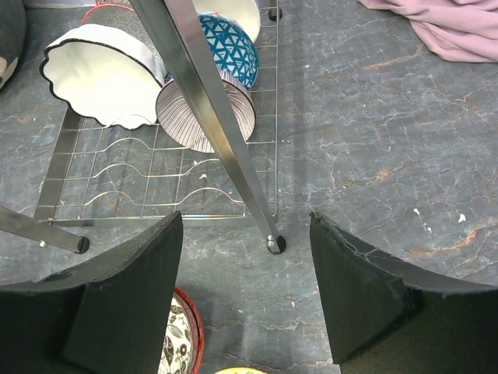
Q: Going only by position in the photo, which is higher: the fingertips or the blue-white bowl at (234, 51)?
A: The blue-white bowl at (234, 51)
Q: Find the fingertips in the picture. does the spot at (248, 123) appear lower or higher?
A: Higher
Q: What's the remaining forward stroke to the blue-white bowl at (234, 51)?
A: 28.1 centimeters
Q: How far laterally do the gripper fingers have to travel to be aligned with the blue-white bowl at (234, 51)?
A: Left 1.5 centimeters
